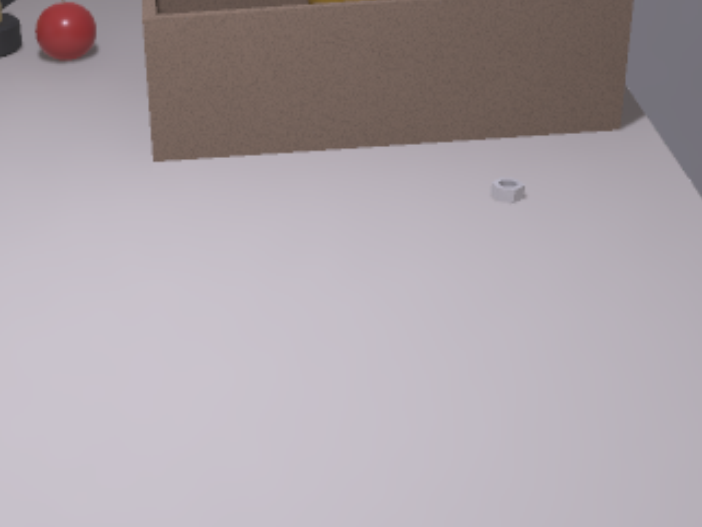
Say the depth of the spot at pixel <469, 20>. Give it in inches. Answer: 31.0
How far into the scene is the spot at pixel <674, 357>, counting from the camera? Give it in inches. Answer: 22.6
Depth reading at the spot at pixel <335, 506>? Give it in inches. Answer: 18.1
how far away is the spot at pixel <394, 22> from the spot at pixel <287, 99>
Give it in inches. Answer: 4.0
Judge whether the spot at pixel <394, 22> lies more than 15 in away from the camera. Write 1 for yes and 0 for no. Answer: 1
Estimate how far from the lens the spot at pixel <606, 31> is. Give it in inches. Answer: 32.1
